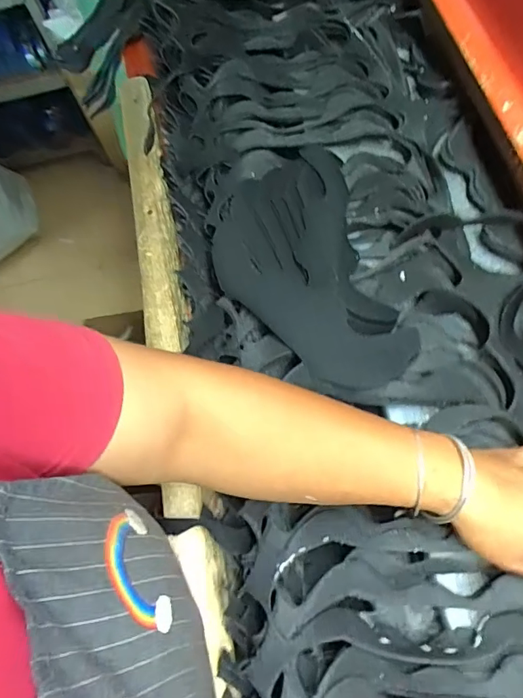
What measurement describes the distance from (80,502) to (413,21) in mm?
682

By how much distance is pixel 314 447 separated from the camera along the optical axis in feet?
1.084

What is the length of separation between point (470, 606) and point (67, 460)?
0.313m

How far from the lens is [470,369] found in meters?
0.433

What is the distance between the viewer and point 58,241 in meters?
1.785

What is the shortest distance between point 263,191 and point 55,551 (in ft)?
1.324

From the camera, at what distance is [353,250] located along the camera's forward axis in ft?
1.716

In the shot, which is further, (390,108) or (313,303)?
(390,108)

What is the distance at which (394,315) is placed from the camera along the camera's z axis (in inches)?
18.53

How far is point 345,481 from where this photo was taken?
33.1 centimetres

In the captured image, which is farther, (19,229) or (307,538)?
(19,229)

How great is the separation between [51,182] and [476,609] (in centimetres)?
191.9

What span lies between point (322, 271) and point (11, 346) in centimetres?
31.0

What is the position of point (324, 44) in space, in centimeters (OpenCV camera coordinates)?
(8.3, -40.5, 63.8)

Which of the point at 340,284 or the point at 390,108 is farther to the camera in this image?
the point at 390,108

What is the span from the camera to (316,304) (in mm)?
461

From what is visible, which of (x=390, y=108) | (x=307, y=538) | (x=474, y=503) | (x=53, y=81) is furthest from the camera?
(x=53, y=81)

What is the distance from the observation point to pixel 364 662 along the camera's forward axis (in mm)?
343

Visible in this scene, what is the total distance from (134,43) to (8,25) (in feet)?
3.207

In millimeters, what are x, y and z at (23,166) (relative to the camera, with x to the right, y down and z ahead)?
(-876, -671, 1769)

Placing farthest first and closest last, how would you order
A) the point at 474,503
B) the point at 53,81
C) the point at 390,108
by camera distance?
the point at 53,81, the point at 390,108, the point at 474,503

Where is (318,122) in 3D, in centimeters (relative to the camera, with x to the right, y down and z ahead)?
(7.1, -28.0, 59.3)

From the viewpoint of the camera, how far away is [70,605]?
20.6 cm
